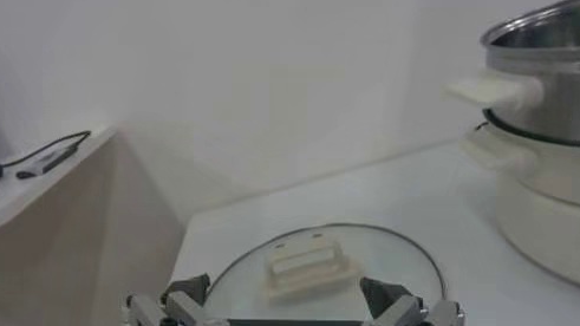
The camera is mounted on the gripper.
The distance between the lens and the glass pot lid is 43.5 cm.
